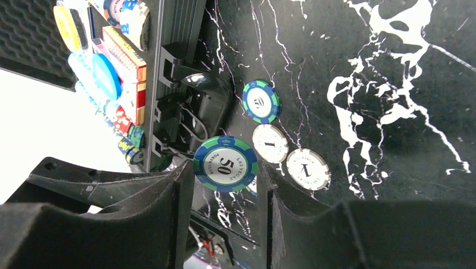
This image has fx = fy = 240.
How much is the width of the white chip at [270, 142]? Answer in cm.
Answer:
4.0 centimetres
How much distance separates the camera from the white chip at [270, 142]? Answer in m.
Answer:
0.229 metres
